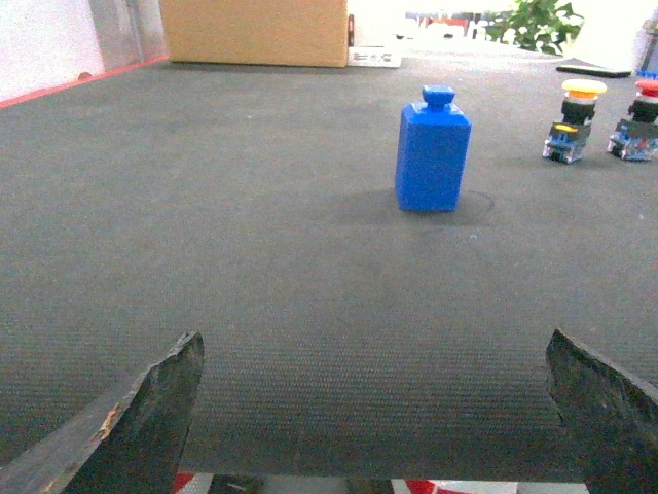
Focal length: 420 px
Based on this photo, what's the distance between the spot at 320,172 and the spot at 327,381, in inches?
10.0in or so.
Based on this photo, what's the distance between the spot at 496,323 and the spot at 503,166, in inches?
10.1in or so.
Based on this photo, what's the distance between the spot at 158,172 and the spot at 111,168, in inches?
2.1in or so.
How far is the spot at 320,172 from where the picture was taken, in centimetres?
I'd estimate 40.8cm.
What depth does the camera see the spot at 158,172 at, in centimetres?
Approximately 40.2cm.
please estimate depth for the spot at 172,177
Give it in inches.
Around 15.4in.
